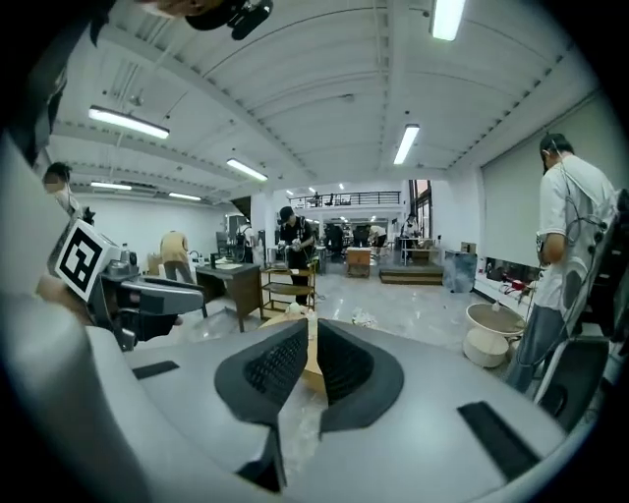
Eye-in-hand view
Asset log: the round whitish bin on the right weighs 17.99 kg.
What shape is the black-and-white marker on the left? Square
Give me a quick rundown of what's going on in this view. A wide fisheye view from a gripper shows a big white-ceilinged indoor workspace with several people standing around or working. There are desks and carts in the middle, a round whitish bin on the right and more equipment toward the back. The dark gripper fingers are in the foreground.
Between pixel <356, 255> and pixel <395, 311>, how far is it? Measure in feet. 6
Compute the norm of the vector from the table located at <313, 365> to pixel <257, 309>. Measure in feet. 5
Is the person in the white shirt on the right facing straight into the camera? No, they're turned away from the camera.
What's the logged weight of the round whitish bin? 17.99 kg
